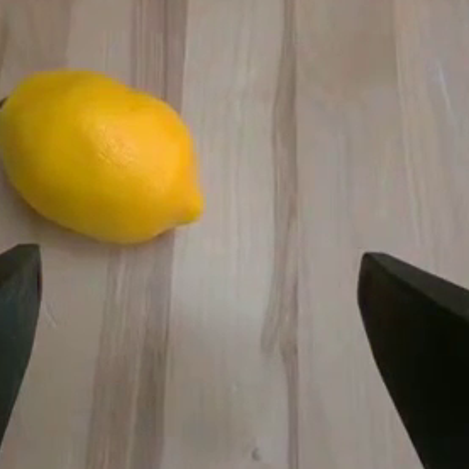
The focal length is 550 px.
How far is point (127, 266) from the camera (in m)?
0.194
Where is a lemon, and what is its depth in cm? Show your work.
Location: (93, 139)
Edges: (0, 113), (203, 203)
Apparent span = √((203 − 0)² + (203 − 113)²) = 222 px
Real span ≈ 6.9 cm
Depth = focal length × real span / apparent span = 550 × 6.9 / 222 = 17.1 cm
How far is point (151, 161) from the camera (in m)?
0.161
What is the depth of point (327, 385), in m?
0.194
